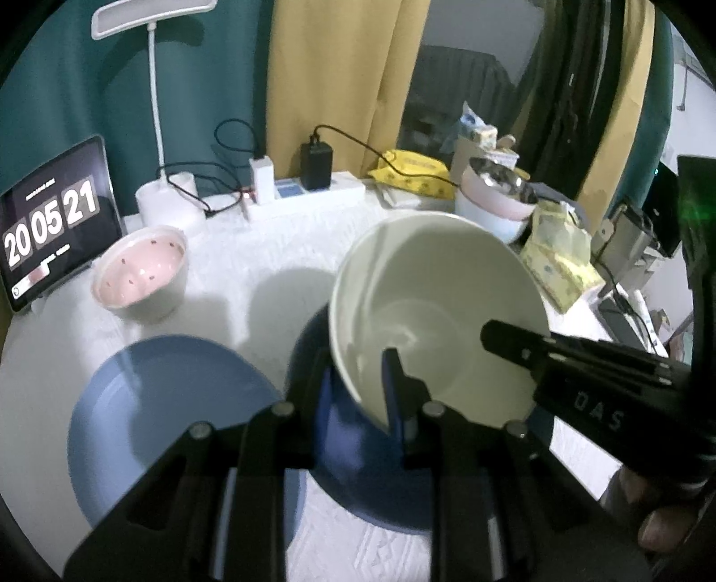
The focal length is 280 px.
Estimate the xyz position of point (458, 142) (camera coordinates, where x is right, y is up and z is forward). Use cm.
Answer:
(19.3, 27.7, 43.8)

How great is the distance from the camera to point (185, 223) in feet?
1.050

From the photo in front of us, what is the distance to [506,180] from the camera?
34.5cm

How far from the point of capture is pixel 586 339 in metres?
0.118

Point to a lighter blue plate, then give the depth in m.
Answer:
(156, 412), 0.158 m

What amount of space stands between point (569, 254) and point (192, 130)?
1.789 ft

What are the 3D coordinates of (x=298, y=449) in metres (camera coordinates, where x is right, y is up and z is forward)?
(-0.016, -0.045, 0.067)

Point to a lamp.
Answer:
(154, 90)

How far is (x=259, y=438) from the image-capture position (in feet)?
0.206

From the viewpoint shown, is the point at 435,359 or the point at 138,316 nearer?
the point at 435,359

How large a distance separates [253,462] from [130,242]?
30.4 centimetres

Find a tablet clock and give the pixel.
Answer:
(49, 220)

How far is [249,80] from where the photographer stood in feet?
0.967

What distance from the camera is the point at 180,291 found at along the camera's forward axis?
0.230m

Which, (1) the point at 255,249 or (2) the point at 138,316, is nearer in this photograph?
(2) the point at 138,316

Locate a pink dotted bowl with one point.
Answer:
(141,273)

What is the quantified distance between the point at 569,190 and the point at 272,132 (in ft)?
3.490

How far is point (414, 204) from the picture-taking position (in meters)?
0.413

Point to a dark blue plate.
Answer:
[354,448]

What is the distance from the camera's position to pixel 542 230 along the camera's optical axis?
295mm

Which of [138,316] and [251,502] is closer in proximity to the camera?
[251,502]

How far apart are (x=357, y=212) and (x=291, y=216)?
0.098 m
